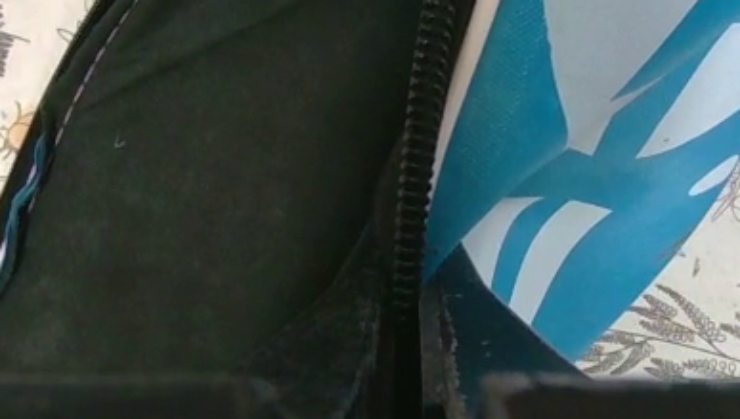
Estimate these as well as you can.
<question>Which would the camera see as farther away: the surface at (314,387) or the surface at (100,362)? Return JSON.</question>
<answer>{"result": "surface at (100,362)"}</answer>
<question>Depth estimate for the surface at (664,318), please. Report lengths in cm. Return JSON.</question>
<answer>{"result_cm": 28.4}</answer>
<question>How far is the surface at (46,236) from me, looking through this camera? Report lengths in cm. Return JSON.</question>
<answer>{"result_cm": 30.7}</answer>
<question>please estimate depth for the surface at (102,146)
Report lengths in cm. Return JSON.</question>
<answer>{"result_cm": 30.3}</answer>
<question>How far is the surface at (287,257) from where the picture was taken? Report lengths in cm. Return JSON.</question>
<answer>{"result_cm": 29.7}</answer>
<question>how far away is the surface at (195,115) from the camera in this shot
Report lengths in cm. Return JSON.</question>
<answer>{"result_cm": 29.9}</answer>
